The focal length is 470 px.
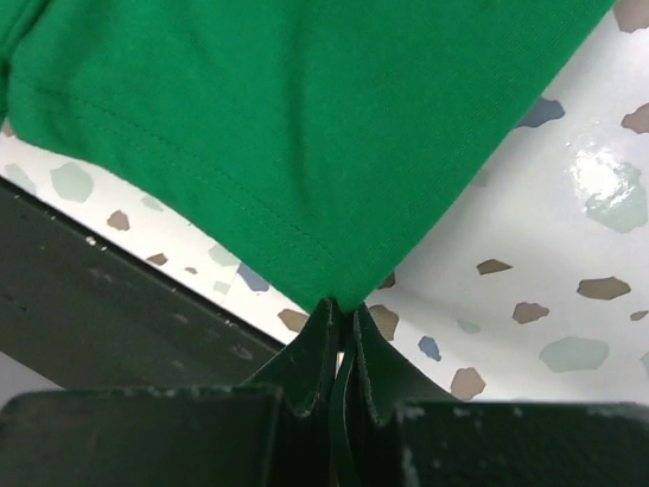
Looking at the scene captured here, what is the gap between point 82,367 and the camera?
0.240m

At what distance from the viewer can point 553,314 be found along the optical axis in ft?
0.471

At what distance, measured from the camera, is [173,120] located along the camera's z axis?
0.133 metres

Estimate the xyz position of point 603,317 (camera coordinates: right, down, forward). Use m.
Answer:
(0.086, 0.023, 0.139)

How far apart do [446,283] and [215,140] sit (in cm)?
8.4

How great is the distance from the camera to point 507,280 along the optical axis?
0.470 feet

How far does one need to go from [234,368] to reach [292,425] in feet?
0.566

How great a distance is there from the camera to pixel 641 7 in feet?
0.323

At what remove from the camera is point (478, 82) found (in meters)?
0.106

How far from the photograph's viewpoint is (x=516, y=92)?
0.352 ft

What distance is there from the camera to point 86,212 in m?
0.189

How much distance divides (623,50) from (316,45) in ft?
0.233

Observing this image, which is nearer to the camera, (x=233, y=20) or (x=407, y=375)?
(x=407, y=375)

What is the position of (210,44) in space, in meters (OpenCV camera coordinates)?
(-0.029, -0.051, 0.121)

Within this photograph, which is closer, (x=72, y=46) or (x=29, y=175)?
(x=72, y=46)

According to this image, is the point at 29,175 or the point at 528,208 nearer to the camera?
the point at 528,208

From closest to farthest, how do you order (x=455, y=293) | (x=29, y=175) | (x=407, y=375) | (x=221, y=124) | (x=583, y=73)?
(x=407, y=375) < (x=583, y=73) < (x=221, y=124) < (x=455, y=293) < (x=29, y=175)

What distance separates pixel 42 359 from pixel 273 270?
178mm

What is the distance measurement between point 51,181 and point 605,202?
0.635 ft

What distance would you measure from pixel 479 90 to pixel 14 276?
0.217 meters

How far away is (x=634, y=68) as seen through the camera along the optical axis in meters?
0.104

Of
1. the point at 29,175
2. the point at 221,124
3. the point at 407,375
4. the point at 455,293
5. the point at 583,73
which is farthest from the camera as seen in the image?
the point at 29,175

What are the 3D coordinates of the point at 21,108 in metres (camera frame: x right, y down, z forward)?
(-0.088, -0.039, 0.140)
